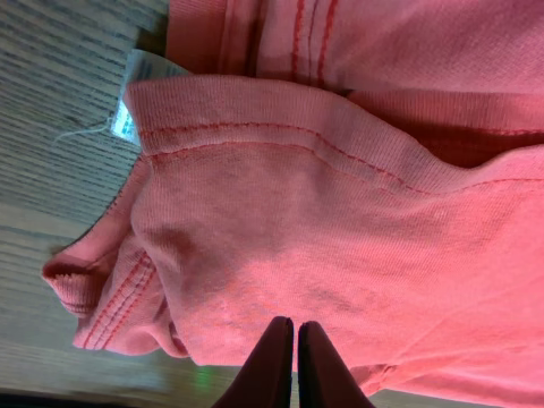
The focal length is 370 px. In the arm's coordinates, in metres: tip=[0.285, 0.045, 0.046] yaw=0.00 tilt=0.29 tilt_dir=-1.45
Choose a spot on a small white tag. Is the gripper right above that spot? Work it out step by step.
Small white tag: at (146, 66)
Going straight down, the gripper lands at: (290, 196)
Error right in the image ≈ -0.038 m
Error up in the image ≈ 0.050 m
Image right, in the arm's axes = (cos(yaw), sin(yaw)) = (cos(0.00), sin(0.00)) = (1.000, 0.000)
Image up, in the arm's axes = (-sin(yaw), cos(yaw)) = (0.000, 1.000)
Move = error right × image right + error up × image up = -0.038 × (1.000, 0.000) + 0.050 × (0.000, 1.000) = (-0.038, 0.050) m
Goal = tip + move = (0.285, 0.045) + (-0.038, 0.050) = (0.247, 0.095) m
Distance to move = √((-0.038)² + 0.050²) = 0.063 m
Lined up (within 0.02 m)? 0.063 ≥ 0.02, so no
